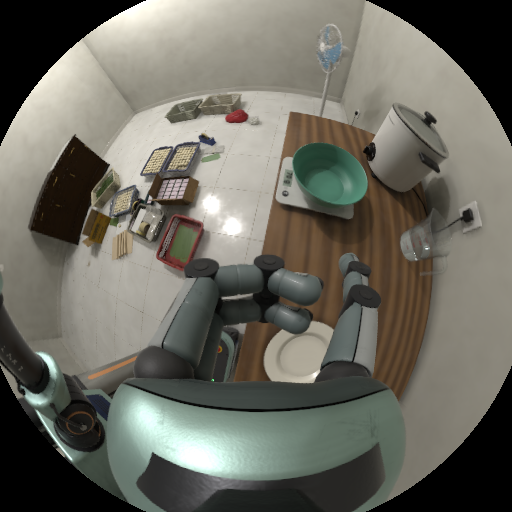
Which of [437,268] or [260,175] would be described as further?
[260,175]

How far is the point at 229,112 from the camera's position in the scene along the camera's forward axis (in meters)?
1.49

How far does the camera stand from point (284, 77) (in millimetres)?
1307

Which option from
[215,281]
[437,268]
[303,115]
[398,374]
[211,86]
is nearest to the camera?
[215,281]

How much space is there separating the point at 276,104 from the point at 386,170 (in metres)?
2.02

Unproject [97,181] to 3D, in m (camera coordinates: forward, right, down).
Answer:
(1.523, -2.365, -1.112)

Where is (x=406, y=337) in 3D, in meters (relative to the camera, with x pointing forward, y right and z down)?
(0.329, 0.471, 0.255)

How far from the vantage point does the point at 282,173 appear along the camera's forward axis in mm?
430

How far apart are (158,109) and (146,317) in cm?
327.2

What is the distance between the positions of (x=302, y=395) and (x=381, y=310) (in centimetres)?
48.9

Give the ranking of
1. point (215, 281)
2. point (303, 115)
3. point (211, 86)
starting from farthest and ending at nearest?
point (211, 86)
point (303, 115)
point (215, 281)

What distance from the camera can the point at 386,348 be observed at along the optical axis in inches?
13.14

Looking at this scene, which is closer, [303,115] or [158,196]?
[303,115]

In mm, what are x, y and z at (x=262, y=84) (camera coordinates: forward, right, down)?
(1486, 92, -2431)

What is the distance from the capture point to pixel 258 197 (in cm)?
126.8

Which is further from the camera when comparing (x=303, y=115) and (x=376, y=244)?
(x=303, y=115)

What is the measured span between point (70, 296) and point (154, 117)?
10.156 ft

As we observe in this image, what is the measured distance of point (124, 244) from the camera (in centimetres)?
127.0

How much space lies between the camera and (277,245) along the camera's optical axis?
0.41 metres

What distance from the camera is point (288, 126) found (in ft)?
1.60

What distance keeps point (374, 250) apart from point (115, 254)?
6.575ft

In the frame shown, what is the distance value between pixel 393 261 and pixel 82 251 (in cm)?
292.8

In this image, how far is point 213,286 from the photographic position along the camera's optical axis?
2.76 inches
